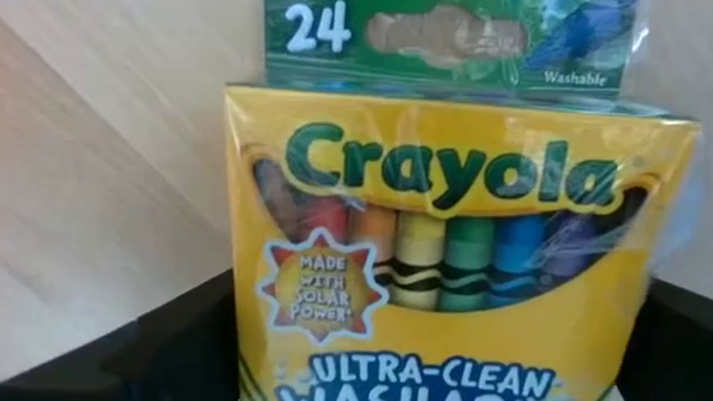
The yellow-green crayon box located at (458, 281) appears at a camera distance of 7 cm.
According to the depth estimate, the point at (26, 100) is 9 cm from the camera.
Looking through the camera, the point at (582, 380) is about 7 cm away.
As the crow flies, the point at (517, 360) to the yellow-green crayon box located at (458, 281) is 2 cm.
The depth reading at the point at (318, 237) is 7 cm.
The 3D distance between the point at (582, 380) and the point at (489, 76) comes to 5 cm.
